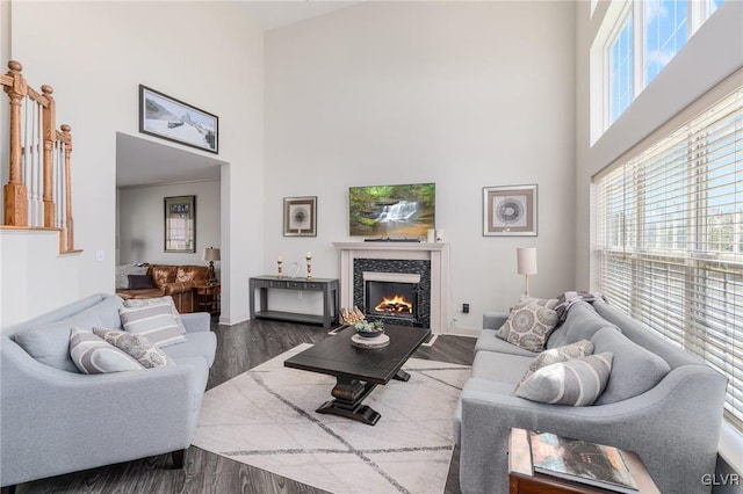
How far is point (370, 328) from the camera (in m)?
2.994
